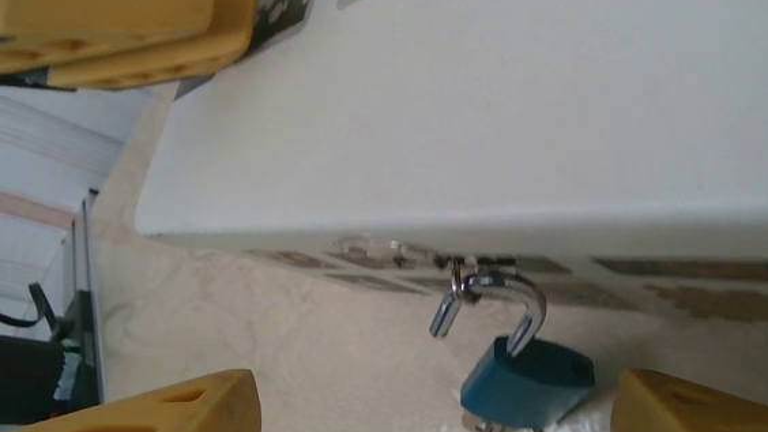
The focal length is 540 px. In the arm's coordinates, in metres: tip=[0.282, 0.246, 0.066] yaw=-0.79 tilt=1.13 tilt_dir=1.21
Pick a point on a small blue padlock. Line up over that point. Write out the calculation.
Small blue padlock: pixel (529, 378)
Spot straight below the gripper: (553, 416)
Offset right in the picture: about 0.001 m
Offset up in the picture: about 0.007 m
Picture right, in the arm's axes = (cos(yaw), sin(yaw)) = (cos(-0.79), sin(-0.79)) = (0.704, -0.710)
Picture up, in the arm's axes = (-sin(yaw), cos(yaw)) = (0.710, 0.704)
Move = offset right * picture right + offset up * picture up = 0.001 * (0.704, -0.710) + 0.007 * (0.710, 0.704) = (0.006, 0.004) m
Target = tip + move = (0.282, 0.246) + (0.006, 0.004) = (0.288, 0.250) m
Length of the move = sqrt(0.006^2 + 0.004^2) = 0.007 m
Lined up before the move (within 0.02 m)? 0.007 < 0.02, so yes
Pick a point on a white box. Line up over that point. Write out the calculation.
White box: pixel (545, 55)
Spot straight below the gripper: (553, 416)
Offset right in the picture: about 0.044 m
Offset up in the picture: about 0.031 m
Picture right, in the arm's axes = (cos(yaw), sin(yaw)) = (cos(-0.79), sin(-0.79)) = (0.704, -0.710)
Picture up, in the arm's axes = (-sin(yaw), cos(yaw)) = (0.710, 0.704)
Move = offset right * picture right + offset up * picture up = 0.044 * (0.704, -0.710) + 0.031 * (0.710, 0.704) = (0.053, -0.009) m
Target = tip + move = (0.282, 0.246) + (0.053, -0.009) = (0.335, 0.237) m
Length of the move = sqrt(0.053^2 + (-0.009)^2) = 0.054 m
Lined up before the move (within 0.02 m)? 0.054 >= 0.02, so no
